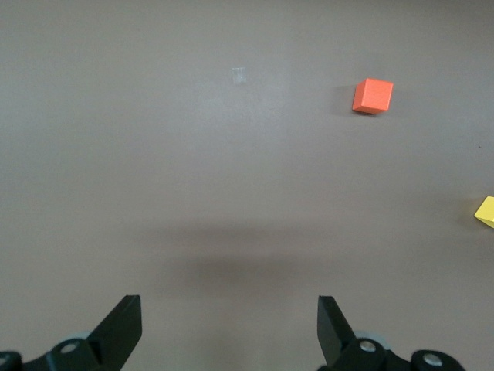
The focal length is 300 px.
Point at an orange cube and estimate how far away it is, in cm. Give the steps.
Position in the image: (373, 93)
Edge pixels: (355, 93), (390, 99)
Apparent span = sqrt((390 - 355)^2 + (99 - 93)^2) = 36 px
Actual span ≈ 6.2 cm
Distance = focal length * actual span / apparent span = 300 * 6.2 / 36 = 51.7 cm
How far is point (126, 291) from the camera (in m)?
0.609
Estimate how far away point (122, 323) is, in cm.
12.8
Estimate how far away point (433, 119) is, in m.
0.576
